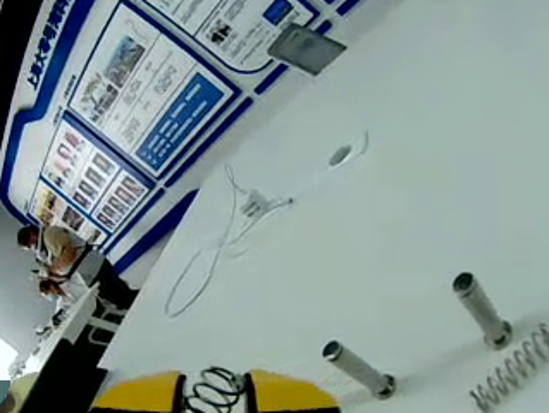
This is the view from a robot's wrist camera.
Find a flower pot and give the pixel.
I can't tell, because I don't see any flower pot.
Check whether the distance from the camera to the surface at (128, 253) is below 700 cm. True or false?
True
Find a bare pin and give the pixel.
(484, 310)
